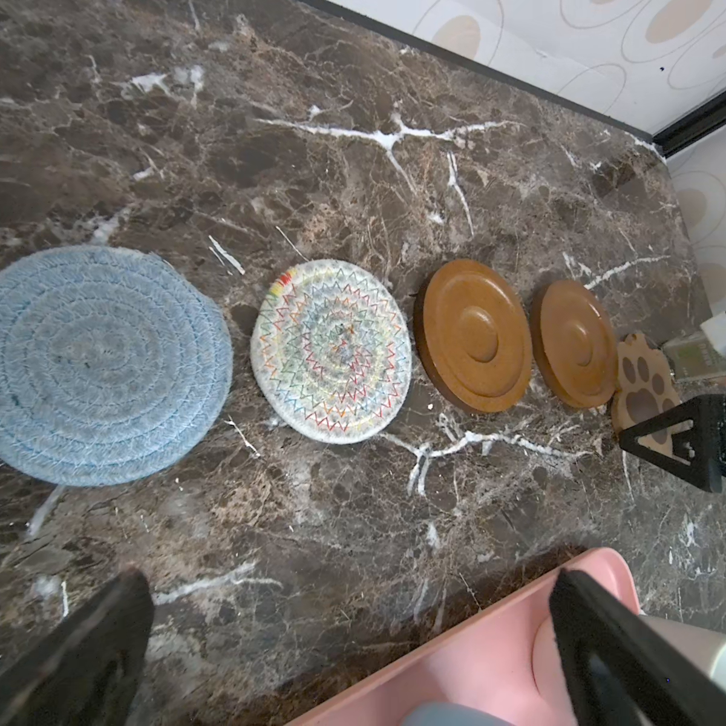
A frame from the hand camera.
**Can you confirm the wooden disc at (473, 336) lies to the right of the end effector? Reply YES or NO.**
YES

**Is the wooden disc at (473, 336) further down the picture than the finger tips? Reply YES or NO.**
NO

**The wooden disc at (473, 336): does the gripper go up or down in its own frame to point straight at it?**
down

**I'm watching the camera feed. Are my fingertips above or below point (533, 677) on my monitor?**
above

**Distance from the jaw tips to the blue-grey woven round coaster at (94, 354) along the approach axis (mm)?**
105

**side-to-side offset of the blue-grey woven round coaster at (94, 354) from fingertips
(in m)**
0.11 to the left

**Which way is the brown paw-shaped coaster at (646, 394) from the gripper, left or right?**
right

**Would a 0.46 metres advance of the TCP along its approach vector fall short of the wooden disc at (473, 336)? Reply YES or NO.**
NO

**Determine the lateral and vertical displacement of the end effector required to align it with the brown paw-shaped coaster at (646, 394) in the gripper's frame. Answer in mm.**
297 to the right; 120 down

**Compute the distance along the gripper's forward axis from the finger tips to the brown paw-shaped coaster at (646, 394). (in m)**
0.28

